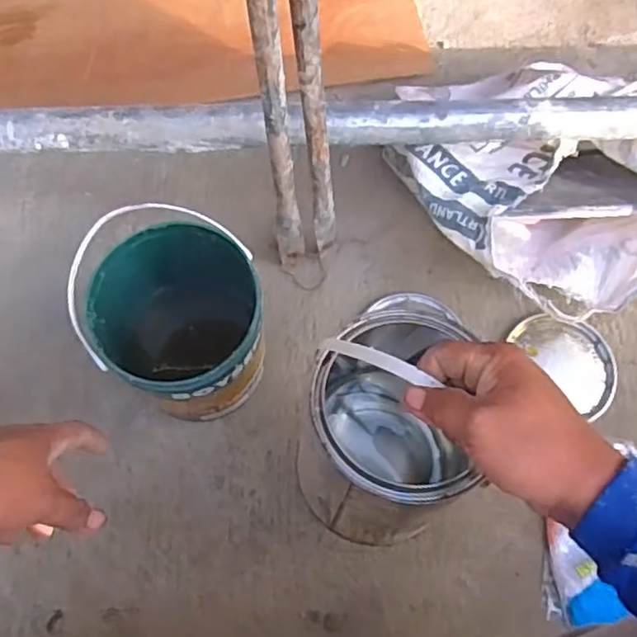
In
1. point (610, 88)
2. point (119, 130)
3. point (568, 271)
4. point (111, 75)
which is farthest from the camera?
point (111, 75)

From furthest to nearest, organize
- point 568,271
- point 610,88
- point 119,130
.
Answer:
point 568,271, point 610,88, point 119,130

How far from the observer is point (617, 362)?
2.806 ft

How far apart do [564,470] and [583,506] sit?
21mm

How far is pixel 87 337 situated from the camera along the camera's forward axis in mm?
620

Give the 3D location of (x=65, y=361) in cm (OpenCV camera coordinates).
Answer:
(-31.0, 5.3, 78.9)

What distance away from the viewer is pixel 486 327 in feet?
2.832

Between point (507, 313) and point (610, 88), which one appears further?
point (507, 313)

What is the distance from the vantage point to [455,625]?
73.3 centimetres

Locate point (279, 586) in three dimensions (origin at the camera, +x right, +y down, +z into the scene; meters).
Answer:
(-0.045, 0.309, 0.744)

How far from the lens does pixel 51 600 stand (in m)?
0.719

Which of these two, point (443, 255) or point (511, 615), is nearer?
point (511, 615)

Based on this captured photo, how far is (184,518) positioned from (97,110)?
1.550 feet

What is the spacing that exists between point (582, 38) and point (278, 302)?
2.104 ft

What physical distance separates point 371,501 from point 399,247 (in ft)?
1.515

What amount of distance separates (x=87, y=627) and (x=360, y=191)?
0.646m

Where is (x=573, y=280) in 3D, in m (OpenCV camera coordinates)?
(0.328, -0.048, 0.826)

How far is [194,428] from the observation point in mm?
792

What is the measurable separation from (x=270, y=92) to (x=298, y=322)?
14.42 inches

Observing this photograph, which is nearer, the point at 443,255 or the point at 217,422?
the point at 217,422

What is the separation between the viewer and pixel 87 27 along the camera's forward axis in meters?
0.973

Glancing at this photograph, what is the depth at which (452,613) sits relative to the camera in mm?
738

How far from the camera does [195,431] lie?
2.595 ft
